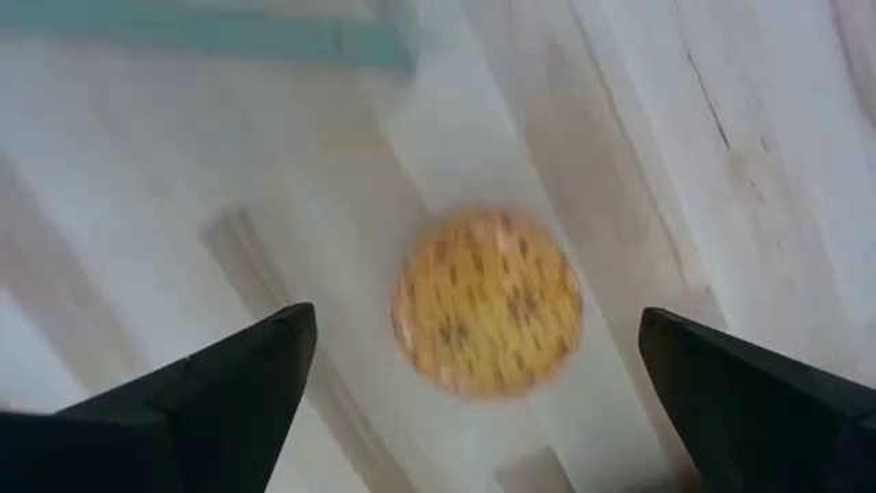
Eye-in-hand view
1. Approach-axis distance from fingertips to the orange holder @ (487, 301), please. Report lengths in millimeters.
31 mm
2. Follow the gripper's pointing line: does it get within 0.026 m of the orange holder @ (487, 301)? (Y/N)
Y
